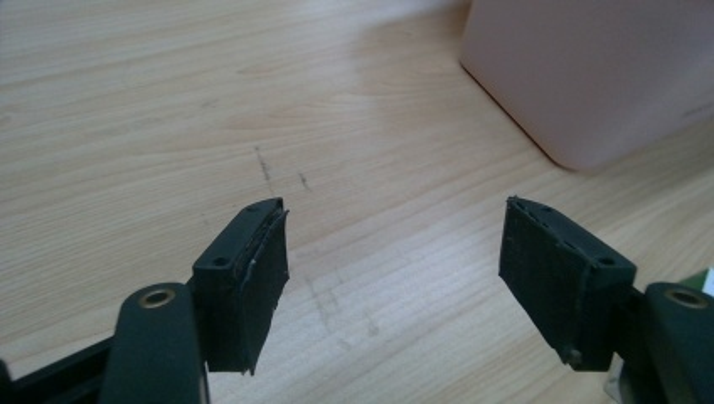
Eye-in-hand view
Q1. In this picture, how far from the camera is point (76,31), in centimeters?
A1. 30.4

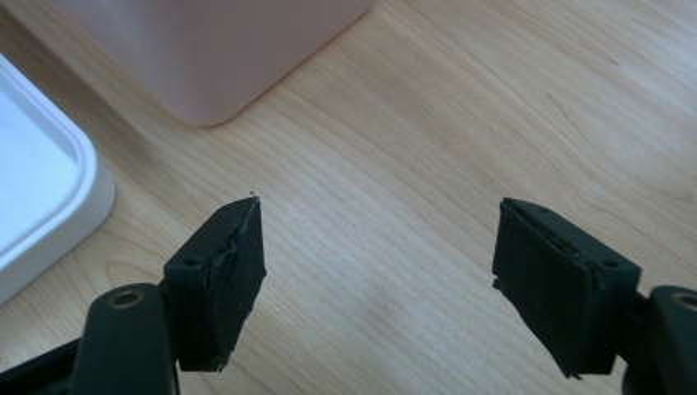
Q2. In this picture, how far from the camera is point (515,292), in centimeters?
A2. 8.9

